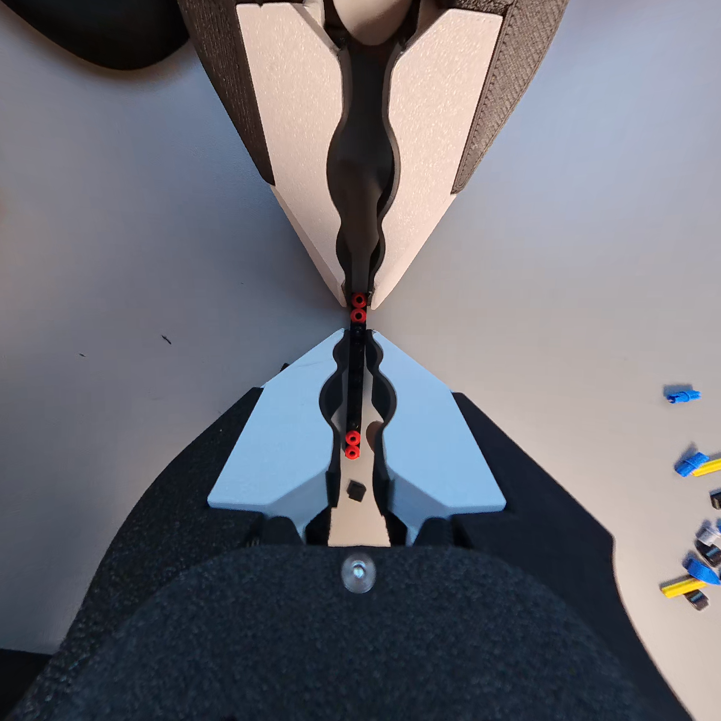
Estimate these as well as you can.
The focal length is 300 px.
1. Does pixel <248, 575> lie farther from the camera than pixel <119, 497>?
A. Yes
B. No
B
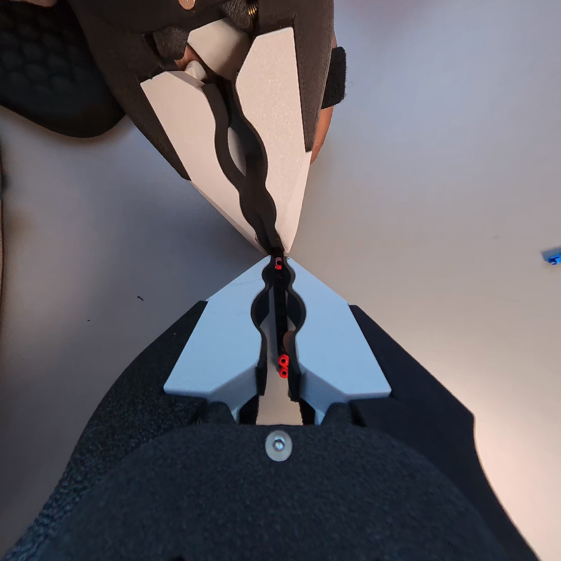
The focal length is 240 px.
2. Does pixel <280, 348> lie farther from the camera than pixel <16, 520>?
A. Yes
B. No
B
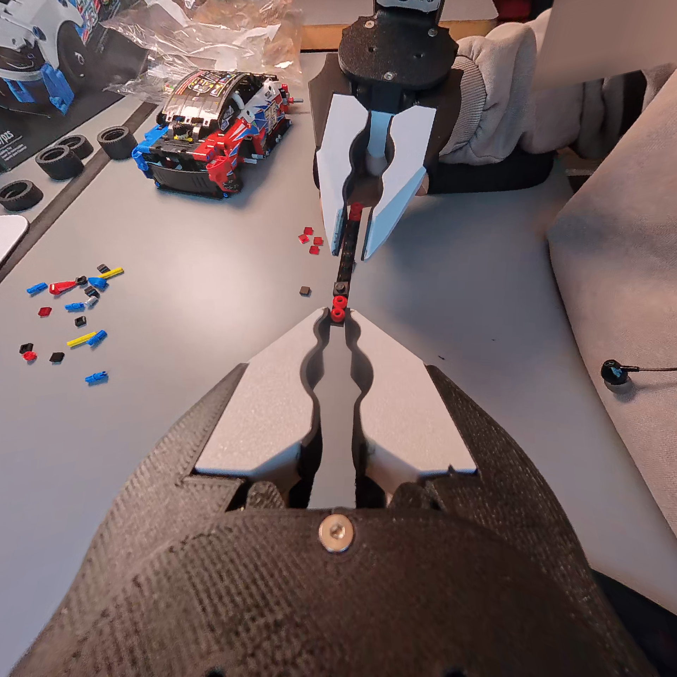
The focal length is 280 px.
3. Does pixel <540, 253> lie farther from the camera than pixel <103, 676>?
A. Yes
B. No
A
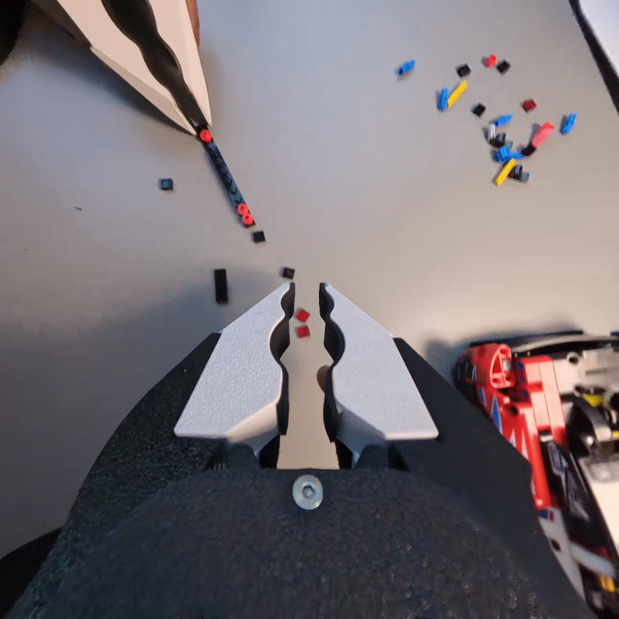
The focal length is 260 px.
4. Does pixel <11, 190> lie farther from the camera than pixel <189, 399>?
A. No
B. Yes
B
